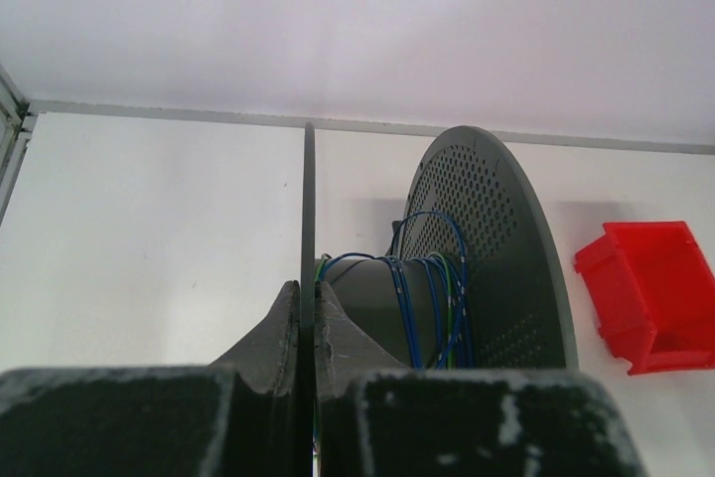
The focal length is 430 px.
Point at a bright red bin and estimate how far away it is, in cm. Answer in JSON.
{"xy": [662, 307], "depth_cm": 57.2}
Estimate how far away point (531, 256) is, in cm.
12.6
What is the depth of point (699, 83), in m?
0.620
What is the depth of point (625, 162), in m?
0.701
